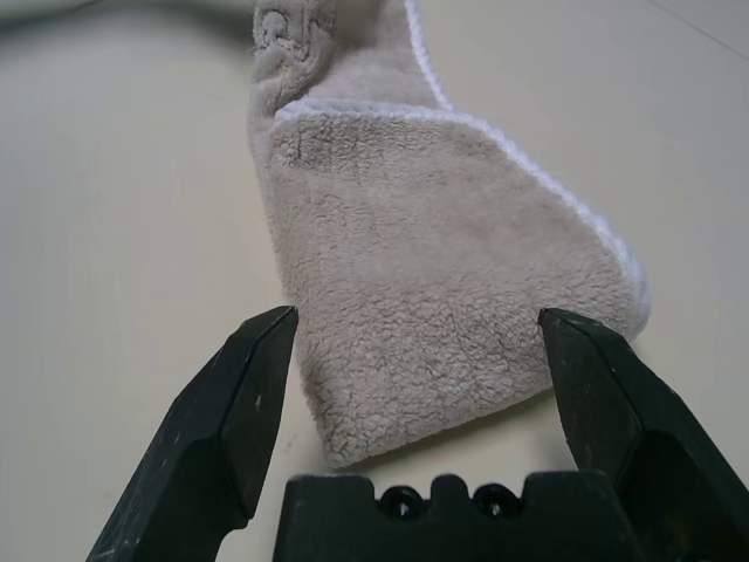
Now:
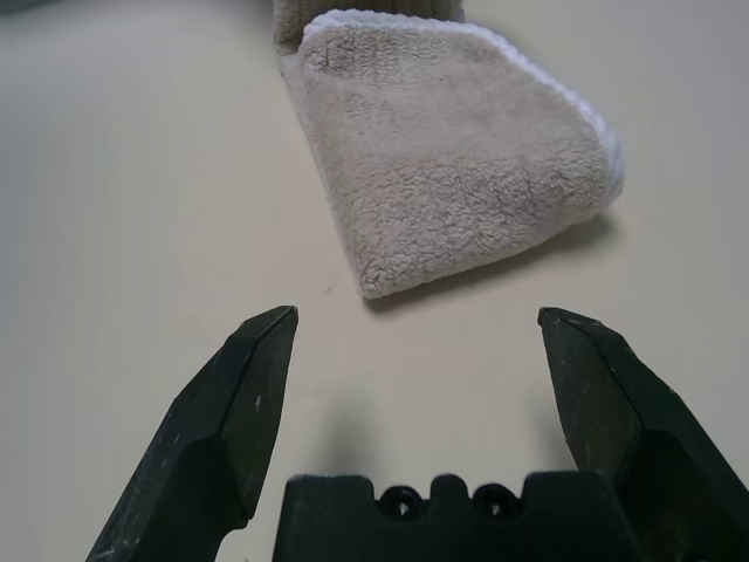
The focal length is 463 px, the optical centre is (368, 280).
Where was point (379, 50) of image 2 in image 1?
[361, 141]
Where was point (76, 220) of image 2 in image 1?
out of view
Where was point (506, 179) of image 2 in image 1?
[510, 320]
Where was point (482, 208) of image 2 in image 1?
[480, 354]
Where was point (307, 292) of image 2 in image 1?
hidden
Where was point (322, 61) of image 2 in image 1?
[293, 153]
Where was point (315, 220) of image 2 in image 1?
hidden
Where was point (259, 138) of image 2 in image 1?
[215, 243]
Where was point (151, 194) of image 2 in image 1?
[76, 319]
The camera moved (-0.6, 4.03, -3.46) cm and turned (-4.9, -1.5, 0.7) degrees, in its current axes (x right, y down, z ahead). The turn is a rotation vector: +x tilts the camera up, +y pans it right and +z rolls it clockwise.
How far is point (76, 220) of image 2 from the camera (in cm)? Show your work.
Same point in image 1: out of view, so can't triangulate
Estimated depth ~ 20.1 cm
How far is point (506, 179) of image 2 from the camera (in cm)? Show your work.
Same point in image 1: (510, 320)
Lens distortion: small
Without the rotation = (510, 320) rotated by (4.9, 1.5, -0.7) degrees = (523, 279)
Parallax in y = 279 - 179 = 100 px
Pixels from centre = 279 - 280 = -1 px
Depth = (focal length * move down - pixels from centre * move ahead) / parallax = (463 * 4.03 - (-1) * (-3.46)) / 100 = (1865.89 - 3.46) / 100 = 1862.43 / 100 = 18.6 cm
